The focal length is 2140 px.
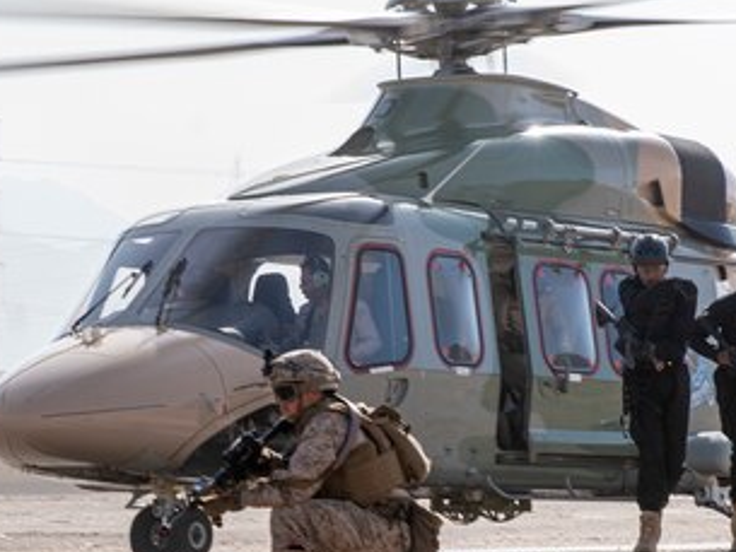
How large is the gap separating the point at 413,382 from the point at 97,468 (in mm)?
2210

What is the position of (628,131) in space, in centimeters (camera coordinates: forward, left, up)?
(1642, -201, 112)

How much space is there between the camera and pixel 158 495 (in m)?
13.2

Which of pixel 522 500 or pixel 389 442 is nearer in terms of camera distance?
pixel 389 442

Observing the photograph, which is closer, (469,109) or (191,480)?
(191,480)

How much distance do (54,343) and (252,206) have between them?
1.56m

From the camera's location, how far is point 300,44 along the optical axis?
15.9 metres

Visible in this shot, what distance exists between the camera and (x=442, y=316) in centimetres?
1440

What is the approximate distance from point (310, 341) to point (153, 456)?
1320mm

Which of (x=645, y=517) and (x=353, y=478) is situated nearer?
(x=353, y=478)

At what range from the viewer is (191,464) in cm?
1307

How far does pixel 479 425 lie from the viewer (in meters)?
14.6

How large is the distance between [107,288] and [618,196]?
13.6ft

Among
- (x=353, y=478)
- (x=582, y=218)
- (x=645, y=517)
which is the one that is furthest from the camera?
(x=582, y=218)

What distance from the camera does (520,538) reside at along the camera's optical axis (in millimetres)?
17973

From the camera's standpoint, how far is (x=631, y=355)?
42.6ft

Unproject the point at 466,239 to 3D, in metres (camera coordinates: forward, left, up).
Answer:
(14.76, -0.68, 0.25)

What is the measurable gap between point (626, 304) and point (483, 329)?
5.84ft

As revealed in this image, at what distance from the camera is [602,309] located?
45.8 feet

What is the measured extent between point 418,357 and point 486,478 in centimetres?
108

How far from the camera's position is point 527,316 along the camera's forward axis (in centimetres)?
1506

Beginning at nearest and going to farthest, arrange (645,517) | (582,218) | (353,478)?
1. (353,478)
2. (645,517)
3. (582,218)

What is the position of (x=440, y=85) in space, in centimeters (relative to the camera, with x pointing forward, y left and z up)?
(1596, -54, 142)
